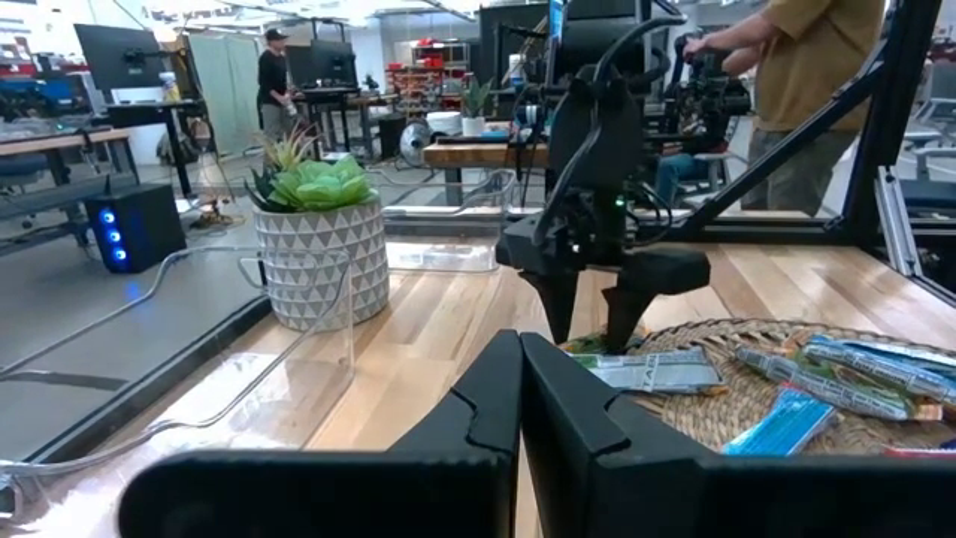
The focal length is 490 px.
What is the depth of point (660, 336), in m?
0.458
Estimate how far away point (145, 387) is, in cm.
40.3
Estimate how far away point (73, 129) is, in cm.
329.2
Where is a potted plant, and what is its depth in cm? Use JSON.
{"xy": [317, 202], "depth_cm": 46.3}
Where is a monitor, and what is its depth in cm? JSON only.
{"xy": [121, 50], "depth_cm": 371.6}
